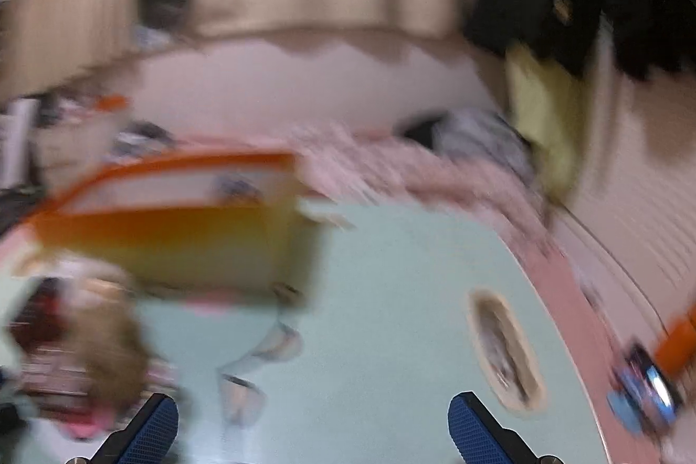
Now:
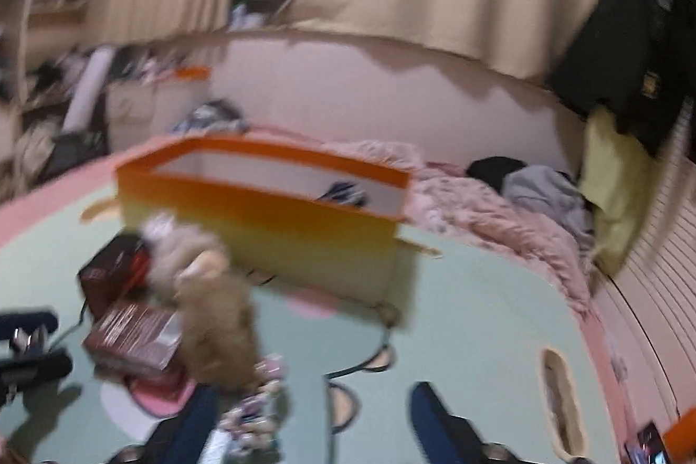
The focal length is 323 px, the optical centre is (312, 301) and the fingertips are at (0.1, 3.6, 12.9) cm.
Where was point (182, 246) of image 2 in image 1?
[83, 280]
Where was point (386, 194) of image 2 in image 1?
[270, 180]
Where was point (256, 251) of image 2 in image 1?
[156, 267]
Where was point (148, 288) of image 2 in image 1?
[63, 327]
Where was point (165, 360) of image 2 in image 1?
[75, 389]
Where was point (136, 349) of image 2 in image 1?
[54, 384]
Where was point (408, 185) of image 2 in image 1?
[298, 165]
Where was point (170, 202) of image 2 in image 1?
[80, 239]
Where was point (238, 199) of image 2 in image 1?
[130, 221]
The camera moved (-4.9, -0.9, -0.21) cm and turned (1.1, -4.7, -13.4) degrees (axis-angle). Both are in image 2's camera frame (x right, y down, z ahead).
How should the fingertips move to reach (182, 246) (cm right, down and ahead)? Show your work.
Match in image 1: (83, 280)
Lens distortion: too large to triangulate
Estimated depth ≈ 19.3 cm
Right of the camera ≈ -8.3 cm
Down from the camera ≈ -3.5 cm
From the fingertips = (right, down, depth) − fingertips = (-8.3, -3.5, 19.3) − (0.1, 3.6, 12.9) = (-8.4, -7.1, 6.4) cm
Between the fingers? no
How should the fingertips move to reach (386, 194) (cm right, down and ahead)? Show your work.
Match in image 1: (270, 180)
Lens distortion: too large to triangulate
Estimated depth ≈ 28.9 cm
Right of the camera ≈ 7.0 cm
Down from the camera ≈ -10.1 cm
From the fingertips = (right, down, depth) − fingertips = (7.0, -10.1, 28.9) − (0.1, 3.6, 12.9) = (6.9, -13.7, 16.0) cm
Between the fingers? no
